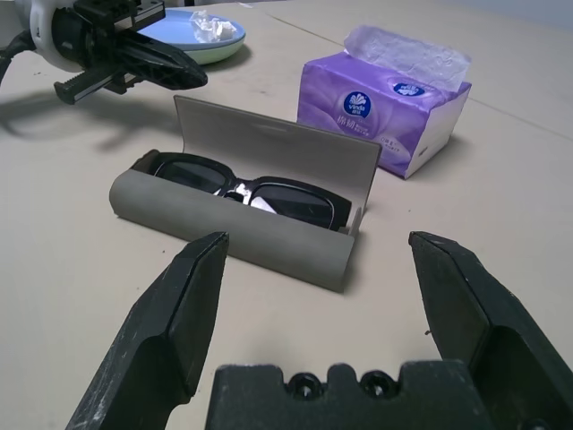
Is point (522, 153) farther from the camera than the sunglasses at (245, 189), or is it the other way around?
point (522, 153)
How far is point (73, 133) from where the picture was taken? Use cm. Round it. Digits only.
30
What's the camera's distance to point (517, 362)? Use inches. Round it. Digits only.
3
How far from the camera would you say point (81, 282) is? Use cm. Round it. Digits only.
19
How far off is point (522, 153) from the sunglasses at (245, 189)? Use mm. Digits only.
289
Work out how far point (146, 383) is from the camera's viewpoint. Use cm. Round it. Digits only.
7
